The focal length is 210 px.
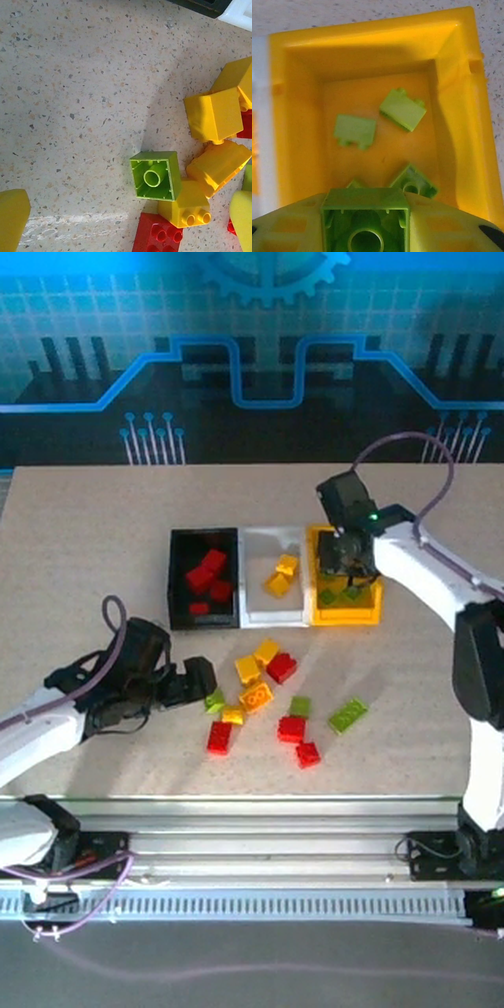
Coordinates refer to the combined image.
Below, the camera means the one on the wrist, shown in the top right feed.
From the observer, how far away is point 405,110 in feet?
0.52

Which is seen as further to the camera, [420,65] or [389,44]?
[420,65]

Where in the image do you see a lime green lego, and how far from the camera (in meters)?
(365, 213), 0.080 meters

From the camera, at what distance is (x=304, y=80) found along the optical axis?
0.14 m

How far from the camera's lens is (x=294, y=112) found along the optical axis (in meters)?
0.12

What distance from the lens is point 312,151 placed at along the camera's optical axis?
147 mm

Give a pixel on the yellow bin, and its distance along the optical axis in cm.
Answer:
(462,110), 12.7 cm

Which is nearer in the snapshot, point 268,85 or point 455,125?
point 268,85

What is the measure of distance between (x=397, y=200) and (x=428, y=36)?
0.320 ft

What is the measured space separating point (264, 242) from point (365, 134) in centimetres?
10.7

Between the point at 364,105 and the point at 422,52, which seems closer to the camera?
the point at 422,52

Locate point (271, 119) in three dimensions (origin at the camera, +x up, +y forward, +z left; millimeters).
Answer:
(3, 114, 61)

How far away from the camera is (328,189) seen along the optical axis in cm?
17.4

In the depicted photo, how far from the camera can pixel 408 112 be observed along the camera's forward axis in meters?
0.16

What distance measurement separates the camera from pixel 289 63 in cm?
11.9

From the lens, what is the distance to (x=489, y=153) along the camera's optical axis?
0.366 ft

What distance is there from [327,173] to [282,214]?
11.1 centimetres

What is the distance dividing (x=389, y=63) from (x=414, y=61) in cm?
1.9

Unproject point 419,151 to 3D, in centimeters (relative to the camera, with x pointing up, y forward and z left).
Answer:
(-2.3, 18.6, -3.7)
